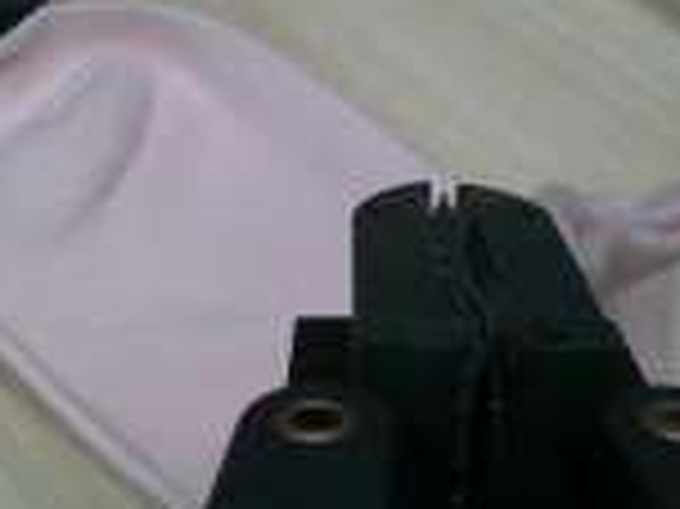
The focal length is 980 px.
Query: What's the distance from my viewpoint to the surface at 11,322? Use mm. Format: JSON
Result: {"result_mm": 191}
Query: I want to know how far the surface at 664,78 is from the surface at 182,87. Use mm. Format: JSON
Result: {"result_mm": 106}
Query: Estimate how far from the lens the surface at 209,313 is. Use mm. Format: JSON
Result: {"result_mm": 191}
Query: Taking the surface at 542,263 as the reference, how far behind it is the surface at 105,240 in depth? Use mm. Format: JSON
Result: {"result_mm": 109}
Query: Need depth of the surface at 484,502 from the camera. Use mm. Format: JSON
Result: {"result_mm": 82}
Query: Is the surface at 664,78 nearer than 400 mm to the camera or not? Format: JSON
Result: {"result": true}
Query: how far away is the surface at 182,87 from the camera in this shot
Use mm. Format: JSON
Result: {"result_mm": 212}
